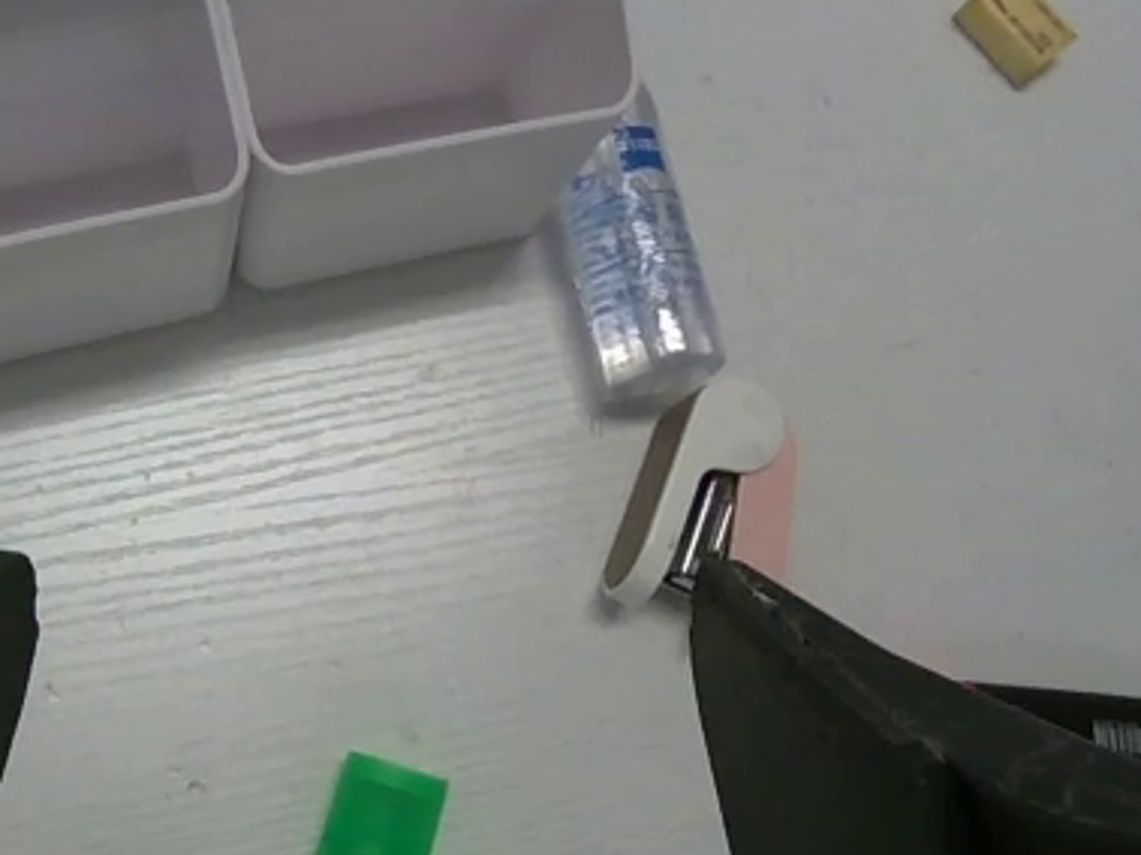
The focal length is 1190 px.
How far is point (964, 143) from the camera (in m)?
0.38
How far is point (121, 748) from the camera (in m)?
0.29
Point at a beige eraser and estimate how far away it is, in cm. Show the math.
Location: (1016, 25)
Endpoints: (983, 56), (1046, 0)
Apparent size = sqrt((1046 - 983)^2 + (56 - 0)^2) = 84 px
Actual size: about 2.7 cm
Distance from the camera = focal length * actual size / apparent size = 1190 * 2.7 / 84 = 38.2 cm
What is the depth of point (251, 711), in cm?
29.5
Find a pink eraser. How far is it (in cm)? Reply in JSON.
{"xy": [763, 516], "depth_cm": 30.7}
